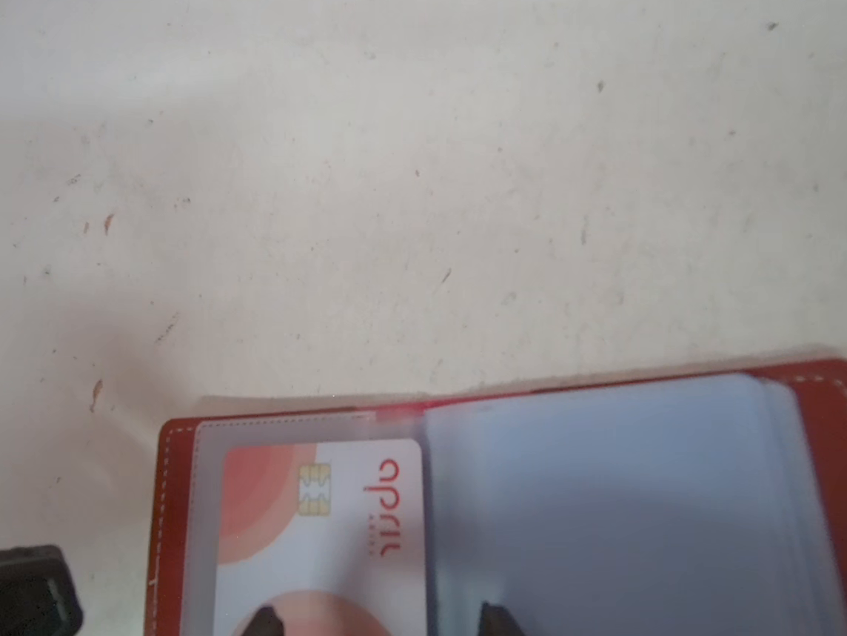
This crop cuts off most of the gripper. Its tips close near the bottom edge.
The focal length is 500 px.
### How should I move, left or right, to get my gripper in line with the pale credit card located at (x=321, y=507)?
The pale credit card located at (x=321, y=507) is positioned to the gripper's left.

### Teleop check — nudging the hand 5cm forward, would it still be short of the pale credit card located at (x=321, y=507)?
no

